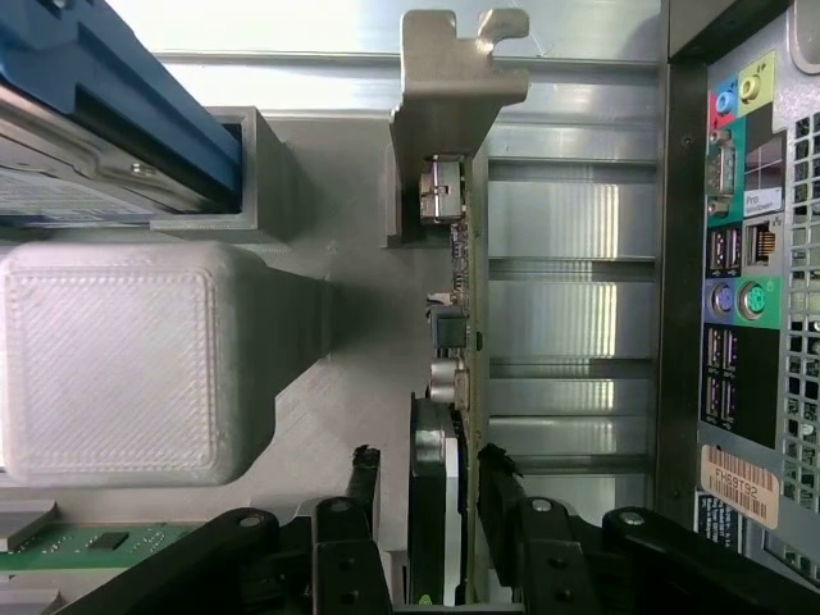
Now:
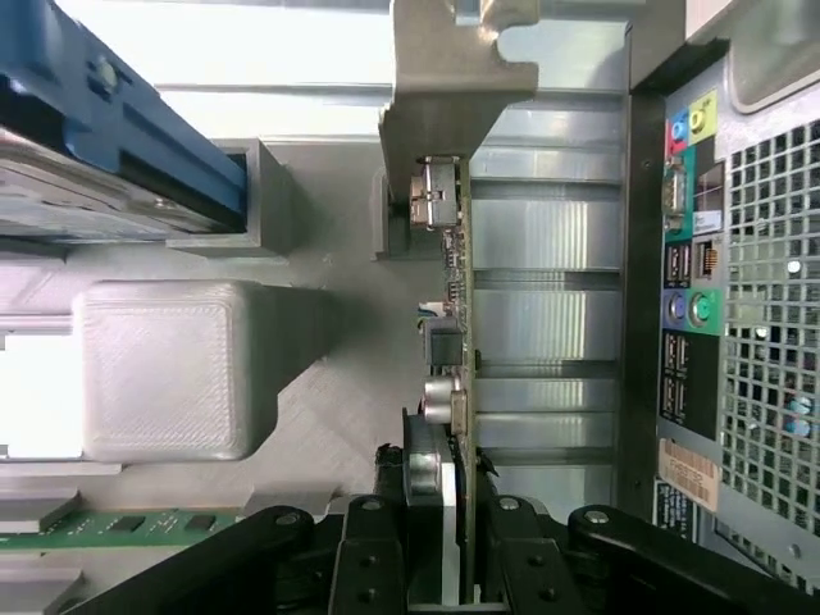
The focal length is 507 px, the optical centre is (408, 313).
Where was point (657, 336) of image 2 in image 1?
[699, 331]
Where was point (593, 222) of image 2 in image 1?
[625, 206]
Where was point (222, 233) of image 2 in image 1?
[213, 214]
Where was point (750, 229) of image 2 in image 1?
[816, 208]
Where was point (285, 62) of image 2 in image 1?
[285, 29]
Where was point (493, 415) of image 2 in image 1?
[511, 419]
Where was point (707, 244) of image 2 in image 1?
[762, 226]
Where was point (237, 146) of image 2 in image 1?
[232, 114]
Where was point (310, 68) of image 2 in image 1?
[313, 36]
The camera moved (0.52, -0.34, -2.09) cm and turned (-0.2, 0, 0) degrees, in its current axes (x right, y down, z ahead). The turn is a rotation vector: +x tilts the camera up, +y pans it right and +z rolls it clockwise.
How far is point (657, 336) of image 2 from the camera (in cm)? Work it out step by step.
Same point in image 1: (699, 331)
Lens distortion: small
With the camera's turn undone = (699, 331) rotated by (0.2, 0, 0) degrees = (699, 329)
Parallax in x = 699 - 657 = 42 px
Pixels from centre = 699 - 408 = 291 px
Depth = (focal length · move right - pixels from centre · move ahead) / parallax = (507 · 0.52 - 291 · (-2.09)) / 42 = (263.64 - (-608.19)) / 42 = 871.83 / 42 = 20.8 cm
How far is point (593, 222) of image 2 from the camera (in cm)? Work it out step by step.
Same point in image 1: (625, 206)
Lens distortion: small
With the camera's turn undone = (625, 206) rotated by (0.2, 0, 0) degrees = (625, 204)
Parallax in x = 625 - 593 = 32 px
Pixels from centre = 625 - 408 = 217 px
Depth = (focal length · move right - pixels from centre · move ahead) / parallax = (507 · 0.52 - 217 · (-2.09)) / 32 = (263.64 - (-453.53)) / 32 = 717.17 / 32 = 22.4 cm
